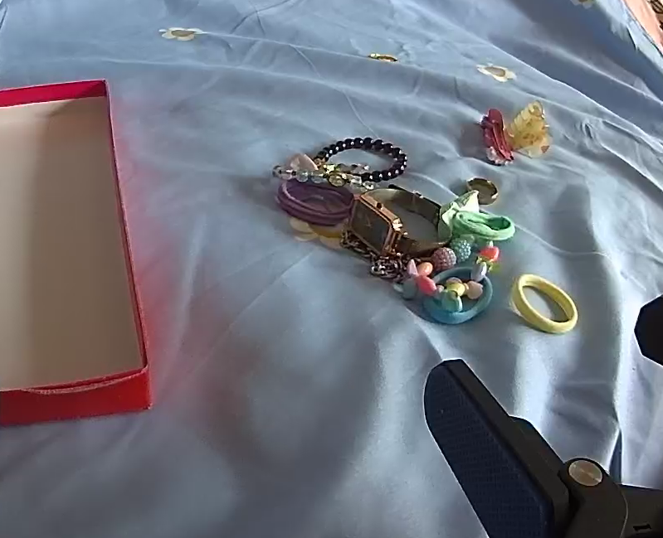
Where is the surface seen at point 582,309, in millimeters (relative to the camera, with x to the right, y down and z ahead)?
(139, 25, 257)

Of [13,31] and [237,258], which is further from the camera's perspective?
[13,31]

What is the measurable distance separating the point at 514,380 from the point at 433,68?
369 mm

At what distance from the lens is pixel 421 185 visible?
33.6 centimetres

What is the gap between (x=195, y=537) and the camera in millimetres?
157

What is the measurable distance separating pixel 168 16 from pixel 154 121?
0.697 ft

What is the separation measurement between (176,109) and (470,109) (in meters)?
0.25

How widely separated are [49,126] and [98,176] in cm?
8.8

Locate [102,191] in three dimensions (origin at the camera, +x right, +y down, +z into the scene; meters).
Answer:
(-0.142, -0.048, 0.295)

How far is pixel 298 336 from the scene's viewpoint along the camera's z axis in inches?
8.96

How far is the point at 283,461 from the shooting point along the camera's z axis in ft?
0.60

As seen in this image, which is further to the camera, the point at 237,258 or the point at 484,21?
the point at 484,21

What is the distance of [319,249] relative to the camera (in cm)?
28.2

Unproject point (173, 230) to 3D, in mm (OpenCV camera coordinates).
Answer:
(-89, -22, 278)

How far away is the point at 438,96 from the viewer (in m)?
0.42

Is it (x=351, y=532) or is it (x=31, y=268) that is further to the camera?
(x=31, y=268)

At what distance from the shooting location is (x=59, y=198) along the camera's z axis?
0.28 m

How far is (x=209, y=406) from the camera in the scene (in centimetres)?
20.0

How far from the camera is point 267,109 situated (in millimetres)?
383

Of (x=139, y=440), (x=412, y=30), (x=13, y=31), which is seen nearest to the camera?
(x=139, y=440)

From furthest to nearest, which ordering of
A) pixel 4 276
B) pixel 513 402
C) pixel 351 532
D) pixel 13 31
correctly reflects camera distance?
pixel 13 31, pixel 4 276, pixel 513 402, pixel 351 532

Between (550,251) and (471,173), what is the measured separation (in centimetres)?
8.8

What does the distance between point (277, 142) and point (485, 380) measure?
8.81 inches
